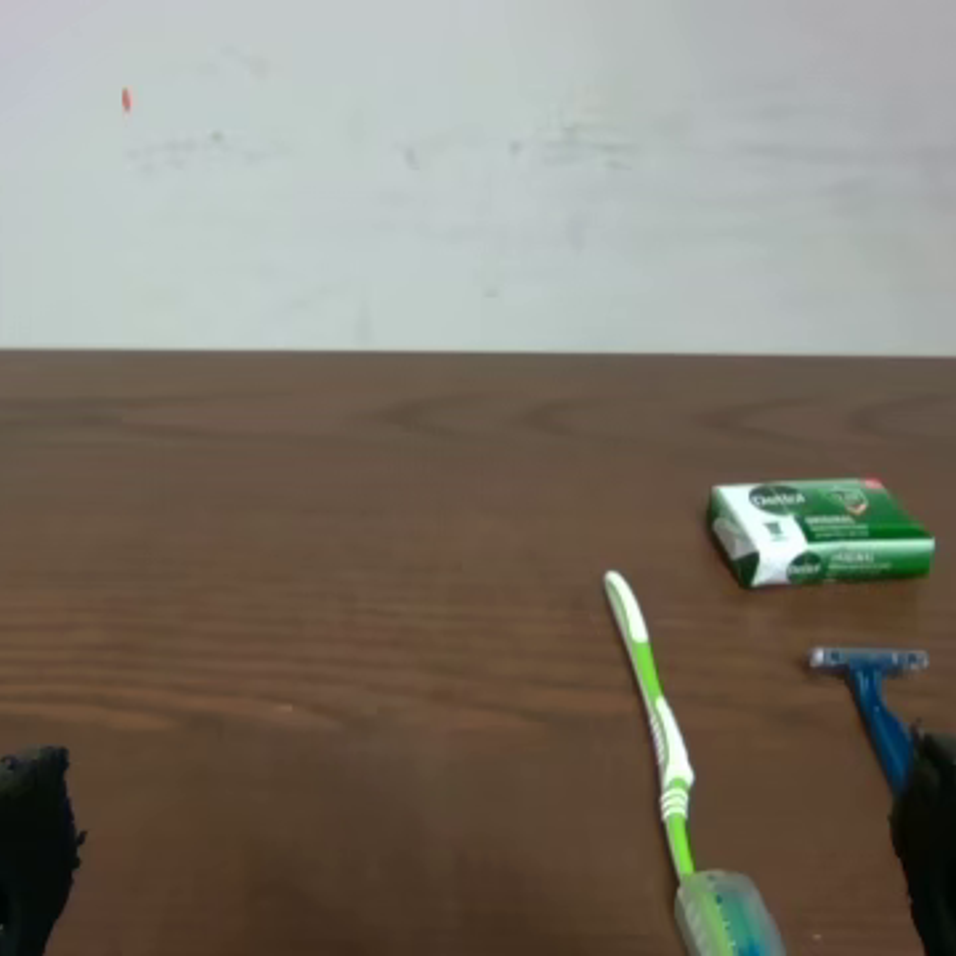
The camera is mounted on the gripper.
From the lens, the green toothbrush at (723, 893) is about 25 centimeters away.
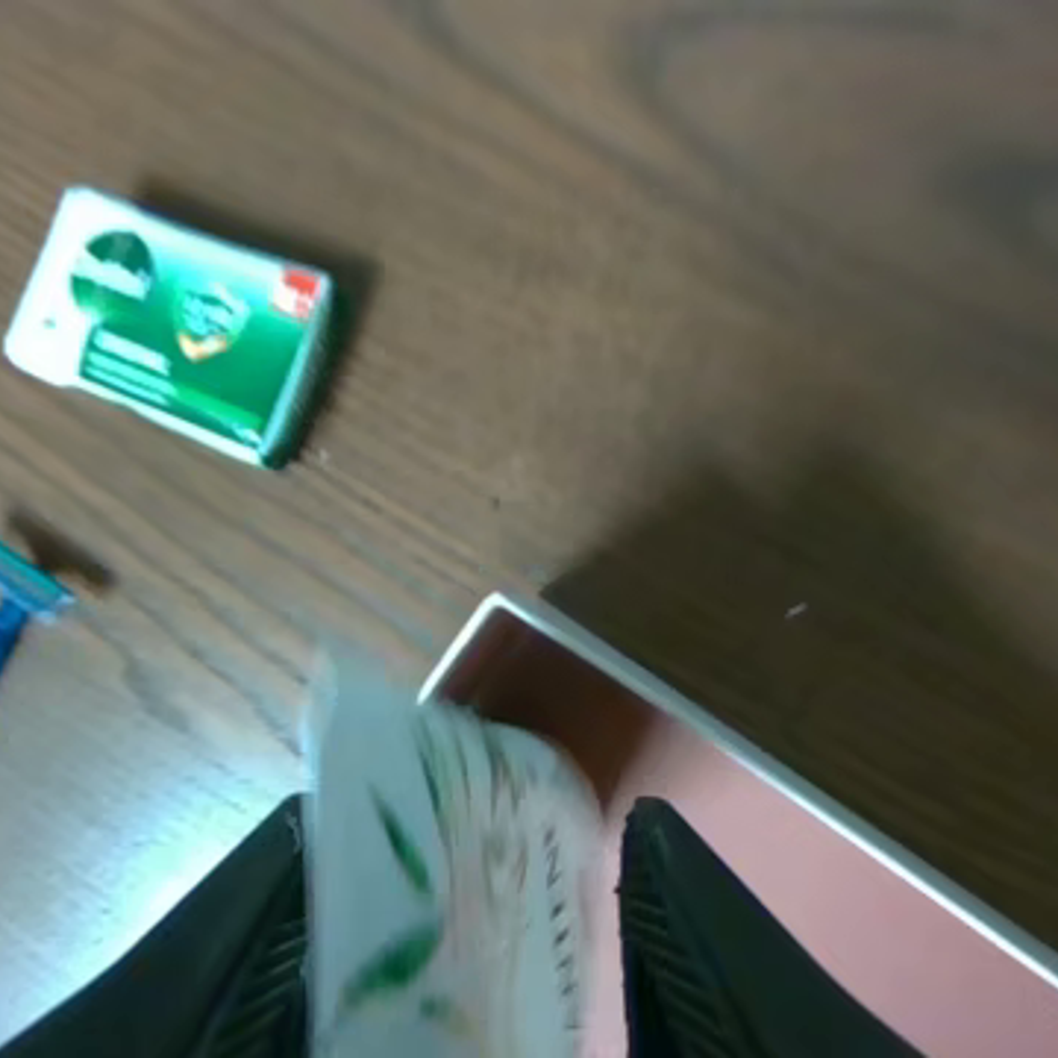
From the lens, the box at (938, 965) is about 25 centimeters away.
